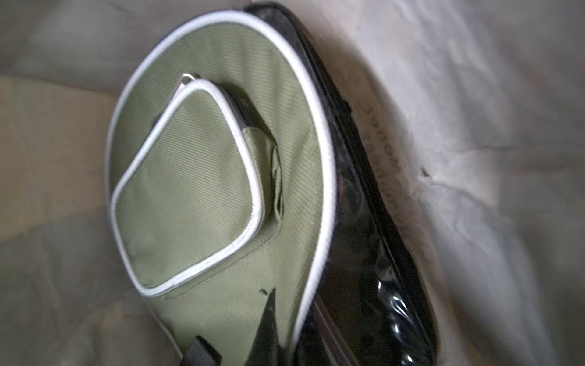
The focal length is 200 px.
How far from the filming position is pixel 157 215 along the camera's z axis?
0.496 ft

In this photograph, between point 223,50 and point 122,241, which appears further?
point 122,241

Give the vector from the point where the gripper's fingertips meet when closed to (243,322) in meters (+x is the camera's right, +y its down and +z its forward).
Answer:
(-0.026, 0.026, 0.027)

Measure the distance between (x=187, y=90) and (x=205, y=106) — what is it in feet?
0.057

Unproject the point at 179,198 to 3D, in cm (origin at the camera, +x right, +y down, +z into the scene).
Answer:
(-7.1, 0.9, 13.6)

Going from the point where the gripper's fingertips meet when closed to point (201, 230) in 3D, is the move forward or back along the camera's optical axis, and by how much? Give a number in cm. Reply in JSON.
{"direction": "forward", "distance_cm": 3.0}

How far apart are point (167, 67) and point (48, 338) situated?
0.194m

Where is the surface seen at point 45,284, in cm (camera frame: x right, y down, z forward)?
(-17.4, 6.7, 14.8)

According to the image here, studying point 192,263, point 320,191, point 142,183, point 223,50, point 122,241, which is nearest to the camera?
point 320,191

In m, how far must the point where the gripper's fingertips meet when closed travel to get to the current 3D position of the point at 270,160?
0.061

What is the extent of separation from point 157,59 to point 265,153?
10.6cm

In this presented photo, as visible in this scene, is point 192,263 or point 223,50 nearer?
point 223,50

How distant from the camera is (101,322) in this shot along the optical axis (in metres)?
0.166

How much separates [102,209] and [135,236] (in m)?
0.052

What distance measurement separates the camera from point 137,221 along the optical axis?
164mm

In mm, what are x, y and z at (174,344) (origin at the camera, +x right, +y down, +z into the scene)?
(-94, 126, 174)

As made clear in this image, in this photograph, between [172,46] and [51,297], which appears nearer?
[172,46]

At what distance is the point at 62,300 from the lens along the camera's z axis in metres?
0.153

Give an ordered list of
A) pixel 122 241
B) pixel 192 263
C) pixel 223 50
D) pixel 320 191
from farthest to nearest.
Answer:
1. pixel 122 241
2. pixel 192 263
3. pixel 223 50
4. pixel 320 191

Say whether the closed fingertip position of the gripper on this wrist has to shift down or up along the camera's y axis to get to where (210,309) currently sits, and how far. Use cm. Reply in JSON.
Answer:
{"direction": "down", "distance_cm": 2.8}

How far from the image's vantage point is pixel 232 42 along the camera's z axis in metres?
0.105

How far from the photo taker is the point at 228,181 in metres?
0.108

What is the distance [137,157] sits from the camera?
154mm

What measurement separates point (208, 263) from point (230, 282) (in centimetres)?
1.7

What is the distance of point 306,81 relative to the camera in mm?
75

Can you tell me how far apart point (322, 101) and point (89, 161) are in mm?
217

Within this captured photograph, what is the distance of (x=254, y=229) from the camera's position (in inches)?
3.97
